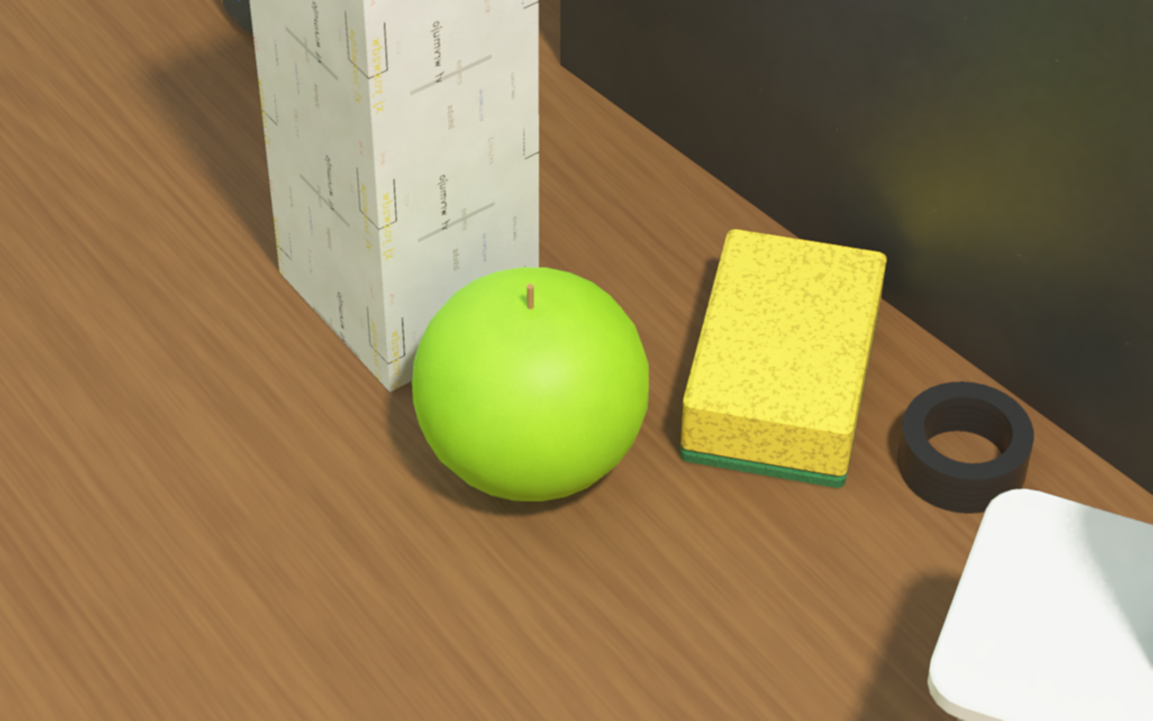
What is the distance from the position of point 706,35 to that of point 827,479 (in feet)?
0.618

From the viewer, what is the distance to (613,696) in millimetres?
838

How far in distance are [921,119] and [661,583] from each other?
0.191 m

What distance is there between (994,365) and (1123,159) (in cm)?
13.2

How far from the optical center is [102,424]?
920 millimetres

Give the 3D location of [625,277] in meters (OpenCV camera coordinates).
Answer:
(0.019, -0.033, 0.975)

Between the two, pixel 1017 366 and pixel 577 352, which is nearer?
pixel 577 352

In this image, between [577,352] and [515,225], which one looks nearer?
[577,352]

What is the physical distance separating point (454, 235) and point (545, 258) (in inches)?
3.56

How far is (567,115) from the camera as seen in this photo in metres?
1.040

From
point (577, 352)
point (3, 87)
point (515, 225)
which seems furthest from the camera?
point (3, 87)

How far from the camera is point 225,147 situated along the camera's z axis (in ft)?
3.363

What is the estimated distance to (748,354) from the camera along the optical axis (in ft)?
2.960

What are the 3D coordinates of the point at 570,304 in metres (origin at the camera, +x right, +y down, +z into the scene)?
(-0.002, -0.019, 0.859)

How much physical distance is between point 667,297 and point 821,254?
66mm

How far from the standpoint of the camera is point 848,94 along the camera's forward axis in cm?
92.0

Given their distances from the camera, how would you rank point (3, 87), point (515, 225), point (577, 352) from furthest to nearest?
point (3, 87), point (515, 225), point (577, 352)

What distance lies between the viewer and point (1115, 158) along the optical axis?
82.7cm

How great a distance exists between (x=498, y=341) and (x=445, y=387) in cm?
2.5

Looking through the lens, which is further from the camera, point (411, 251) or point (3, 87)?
point (3, 87)

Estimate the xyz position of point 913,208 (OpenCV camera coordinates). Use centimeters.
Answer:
(12.5, -5.6, 92.4)

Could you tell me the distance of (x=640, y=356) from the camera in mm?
870

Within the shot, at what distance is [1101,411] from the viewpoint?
0.900 metres
